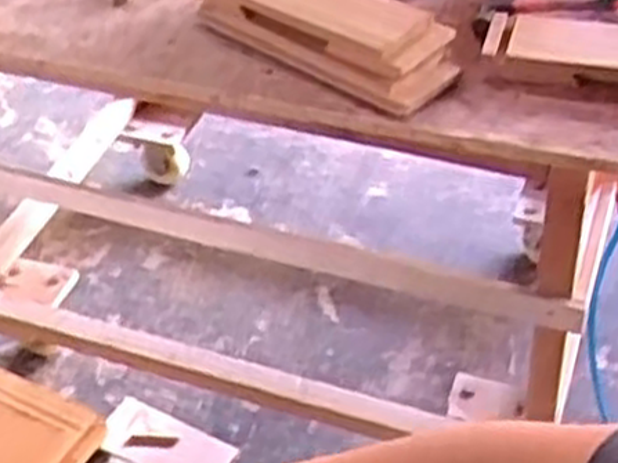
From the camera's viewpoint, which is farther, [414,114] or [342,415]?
[342,415]

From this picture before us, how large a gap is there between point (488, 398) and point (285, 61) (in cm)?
67.0

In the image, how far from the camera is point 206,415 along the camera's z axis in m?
1.805

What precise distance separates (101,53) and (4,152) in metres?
1.275

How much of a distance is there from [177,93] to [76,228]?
104.5 cm

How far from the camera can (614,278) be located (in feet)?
6.297

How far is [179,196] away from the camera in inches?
91.80

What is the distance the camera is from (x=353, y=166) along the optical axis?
224.8 centimetres

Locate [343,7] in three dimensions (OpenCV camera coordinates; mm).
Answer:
(38, -244, 1147)

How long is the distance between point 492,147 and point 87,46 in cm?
50.8

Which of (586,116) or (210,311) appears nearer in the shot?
(586,116)

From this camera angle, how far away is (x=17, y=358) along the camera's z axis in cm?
194.6

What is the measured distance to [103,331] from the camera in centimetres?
169.1

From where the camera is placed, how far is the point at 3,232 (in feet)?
6.090

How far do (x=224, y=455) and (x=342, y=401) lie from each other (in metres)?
0.313

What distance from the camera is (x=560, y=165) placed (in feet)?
3.360

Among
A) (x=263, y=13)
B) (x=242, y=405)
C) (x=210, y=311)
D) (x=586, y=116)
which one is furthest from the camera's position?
(x=210, y=311)

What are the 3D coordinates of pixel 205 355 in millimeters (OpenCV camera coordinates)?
(-158, 189, 1619)

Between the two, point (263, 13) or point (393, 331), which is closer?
point (263, 13)

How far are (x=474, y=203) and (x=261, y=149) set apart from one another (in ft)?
1.497

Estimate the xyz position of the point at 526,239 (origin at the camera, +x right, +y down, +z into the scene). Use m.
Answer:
(0.392, 0.015, 1.928)

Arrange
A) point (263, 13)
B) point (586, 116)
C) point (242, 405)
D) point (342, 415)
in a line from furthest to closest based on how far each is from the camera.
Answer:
point (242, 405), point (342, 415), point (263, 13), point (586, 116)

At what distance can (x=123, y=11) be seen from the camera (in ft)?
4.262
